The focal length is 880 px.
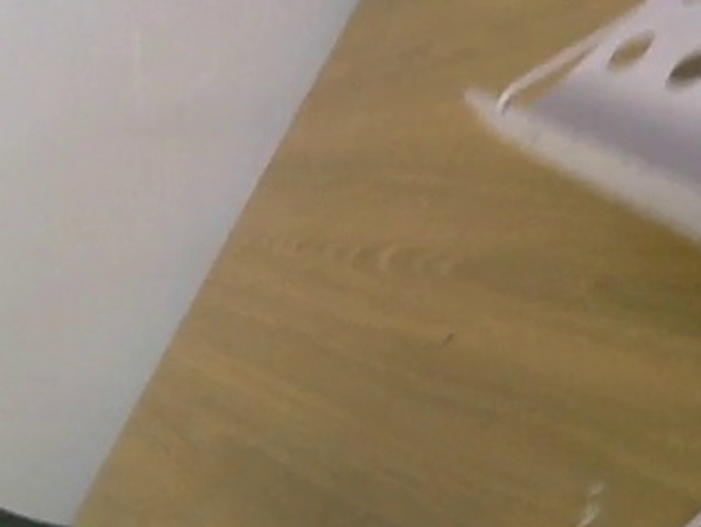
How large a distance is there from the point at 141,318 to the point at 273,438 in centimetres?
26.4

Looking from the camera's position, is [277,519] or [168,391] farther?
[168,391]

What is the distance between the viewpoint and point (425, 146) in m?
0.539

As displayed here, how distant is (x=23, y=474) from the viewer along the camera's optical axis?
2.238ft

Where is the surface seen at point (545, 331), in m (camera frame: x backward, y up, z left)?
(-0.380, -0.030, -0.085)

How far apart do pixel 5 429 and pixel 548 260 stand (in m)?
0.468

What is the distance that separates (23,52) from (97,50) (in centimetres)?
5.7

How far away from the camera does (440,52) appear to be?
1.926 ft

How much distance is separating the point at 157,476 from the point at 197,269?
0.213m

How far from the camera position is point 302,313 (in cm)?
54.7

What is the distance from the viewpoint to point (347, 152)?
61.5 cm

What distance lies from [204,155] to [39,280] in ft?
0.560

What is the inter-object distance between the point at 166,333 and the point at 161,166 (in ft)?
0.459

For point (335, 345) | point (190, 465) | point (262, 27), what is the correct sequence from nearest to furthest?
point (335, 345)
point (190, 465)
point (262, 27)

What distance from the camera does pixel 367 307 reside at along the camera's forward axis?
1.629 ft

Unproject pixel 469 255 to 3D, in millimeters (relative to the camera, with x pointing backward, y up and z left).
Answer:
(-448, 4, -61)

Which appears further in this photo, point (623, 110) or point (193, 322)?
point (193, 322)

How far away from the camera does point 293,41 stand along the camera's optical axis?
2.561 ft

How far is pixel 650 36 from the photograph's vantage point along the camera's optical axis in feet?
1.199

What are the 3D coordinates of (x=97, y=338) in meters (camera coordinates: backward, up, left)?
(-0.705, -0.061, 0.205)

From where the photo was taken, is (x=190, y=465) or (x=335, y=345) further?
(x=190, y=465)

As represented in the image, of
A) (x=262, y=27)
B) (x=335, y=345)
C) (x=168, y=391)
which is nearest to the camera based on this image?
(x=335, y=345)

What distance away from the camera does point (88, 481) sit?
2.324 feet
